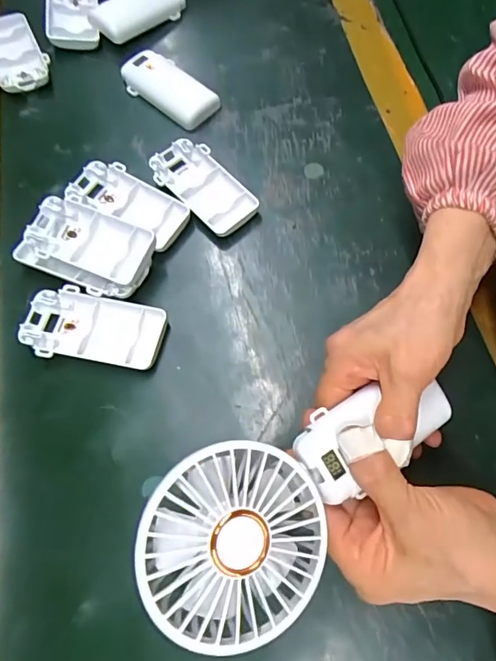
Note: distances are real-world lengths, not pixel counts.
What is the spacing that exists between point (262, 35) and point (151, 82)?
129 mm

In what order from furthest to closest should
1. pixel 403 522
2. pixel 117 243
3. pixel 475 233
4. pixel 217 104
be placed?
1. pixel 217 104
2. pixel 117 243
3. pixel 475 233
4. pixel 403 522

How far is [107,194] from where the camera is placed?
0.397 metres

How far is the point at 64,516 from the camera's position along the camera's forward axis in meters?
0.315

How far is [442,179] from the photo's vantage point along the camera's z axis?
25.8 cm

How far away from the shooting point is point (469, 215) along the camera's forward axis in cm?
25.4

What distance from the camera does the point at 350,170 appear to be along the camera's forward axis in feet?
1.263

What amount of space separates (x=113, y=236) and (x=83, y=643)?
25.6cm

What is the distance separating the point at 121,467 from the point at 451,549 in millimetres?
212

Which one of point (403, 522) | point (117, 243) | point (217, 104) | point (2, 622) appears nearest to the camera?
point (403, 522)

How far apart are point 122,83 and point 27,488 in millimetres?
356

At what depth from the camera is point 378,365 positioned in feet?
0.786

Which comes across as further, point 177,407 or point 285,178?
point 285,178

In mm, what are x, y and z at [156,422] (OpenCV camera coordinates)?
(-59, 60, 327)

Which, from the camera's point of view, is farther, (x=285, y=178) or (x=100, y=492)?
(x=285, y=178)

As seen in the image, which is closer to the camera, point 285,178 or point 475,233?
point 475,233

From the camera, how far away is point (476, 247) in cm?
25.1

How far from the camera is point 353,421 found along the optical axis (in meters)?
0.248

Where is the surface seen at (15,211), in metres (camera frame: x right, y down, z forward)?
(-0.185, -0.100, 0.401)

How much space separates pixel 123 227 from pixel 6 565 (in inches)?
8.88

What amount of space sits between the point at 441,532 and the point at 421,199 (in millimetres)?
194

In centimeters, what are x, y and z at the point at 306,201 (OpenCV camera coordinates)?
(5.1, -11.1, 37.8)

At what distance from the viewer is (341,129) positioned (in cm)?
40.2
